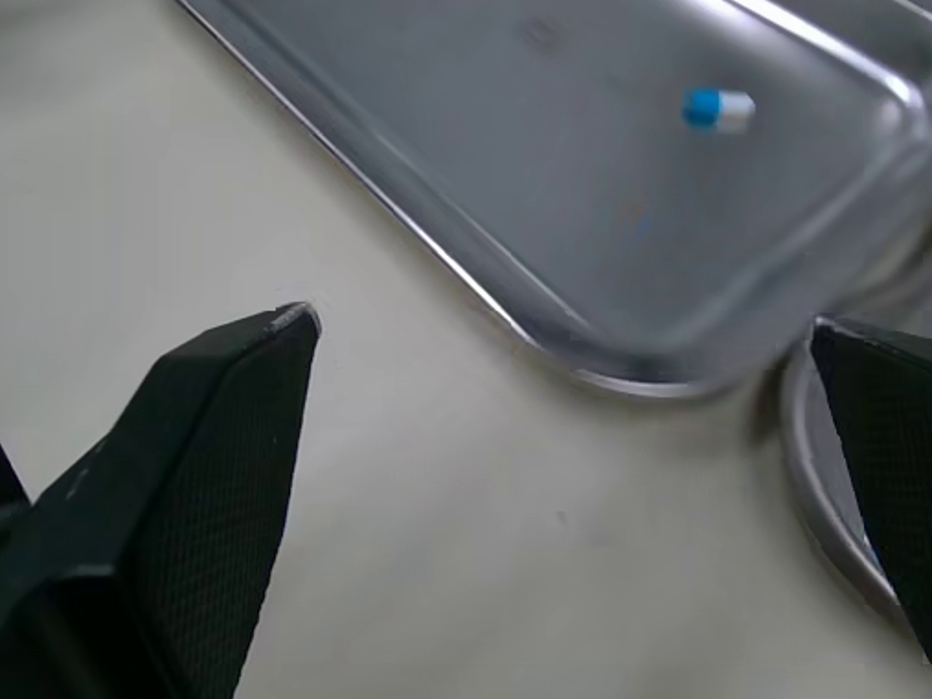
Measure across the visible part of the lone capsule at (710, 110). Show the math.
Actual span ≈ 2.6 cm
Edge pixels: (682, 110), (754, 110)
Span in pixels = 754 - 682 = 72 px
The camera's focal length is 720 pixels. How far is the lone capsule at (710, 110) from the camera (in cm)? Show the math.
Depth = focal length · actual span / span in pixels = 720 · 2.6 / 72 = 26.0 cm
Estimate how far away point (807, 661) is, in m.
0.159
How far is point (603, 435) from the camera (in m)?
0.191
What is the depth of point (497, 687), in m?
0.156
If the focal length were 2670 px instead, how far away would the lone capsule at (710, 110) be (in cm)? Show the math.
Depth = focal length · actual span / span in pixels = 2670 · 2.6 / 72 = 96.4 cm
